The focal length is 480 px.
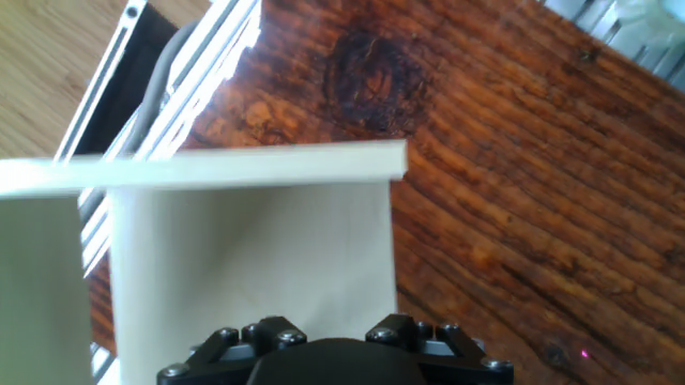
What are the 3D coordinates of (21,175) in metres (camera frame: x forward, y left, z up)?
(0.168, 0.112, 0.004)

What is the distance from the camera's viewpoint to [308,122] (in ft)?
1.79

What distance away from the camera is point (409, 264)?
21.46 inches

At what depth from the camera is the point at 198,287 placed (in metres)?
0.29

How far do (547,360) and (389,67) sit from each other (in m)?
0.37

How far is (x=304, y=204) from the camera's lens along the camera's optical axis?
0.29 m

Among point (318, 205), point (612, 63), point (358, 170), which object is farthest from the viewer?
point (612, 63)

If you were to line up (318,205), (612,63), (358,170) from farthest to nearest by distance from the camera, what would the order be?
1. (612,63)
2. (318,205)
3. (358,170)

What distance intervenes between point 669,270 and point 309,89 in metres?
0.45

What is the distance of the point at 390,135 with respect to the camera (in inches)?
21.36

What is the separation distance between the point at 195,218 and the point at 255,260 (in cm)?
4.4

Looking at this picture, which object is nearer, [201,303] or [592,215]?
[201,303]

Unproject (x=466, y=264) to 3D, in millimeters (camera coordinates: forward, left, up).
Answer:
(543, -135, -86)

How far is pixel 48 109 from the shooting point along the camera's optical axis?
1.44 meters

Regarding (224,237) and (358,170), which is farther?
(224,237)

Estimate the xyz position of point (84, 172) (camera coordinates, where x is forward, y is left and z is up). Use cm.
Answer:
(16.8, 9.1, 0.5)

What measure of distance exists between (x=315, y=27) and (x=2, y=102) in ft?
4.41

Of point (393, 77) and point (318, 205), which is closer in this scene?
point (318, 205)

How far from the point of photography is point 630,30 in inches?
20.86

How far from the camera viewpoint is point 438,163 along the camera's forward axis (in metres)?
0.54

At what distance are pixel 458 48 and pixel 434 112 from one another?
0.07 meters

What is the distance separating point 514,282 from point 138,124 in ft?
1.50

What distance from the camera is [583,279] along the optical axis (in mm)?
539
